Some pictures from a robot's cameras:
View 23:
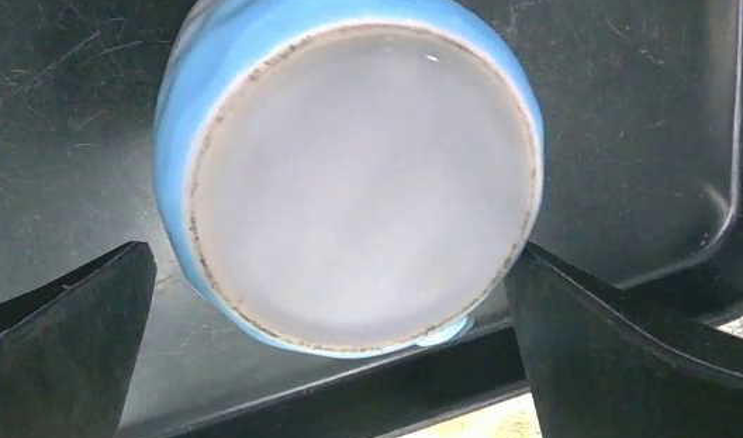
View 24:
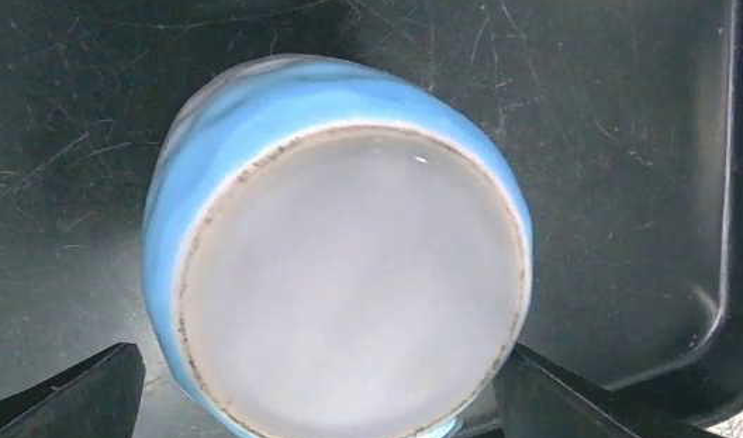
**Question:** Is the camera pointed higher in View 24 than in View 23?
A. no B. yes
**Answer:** B

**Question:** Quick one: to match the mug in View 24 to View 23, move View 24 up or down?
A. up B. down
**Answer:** A

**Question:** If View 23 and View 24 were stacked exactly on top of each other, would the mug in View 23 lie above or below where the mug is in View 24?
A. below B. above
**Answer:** B

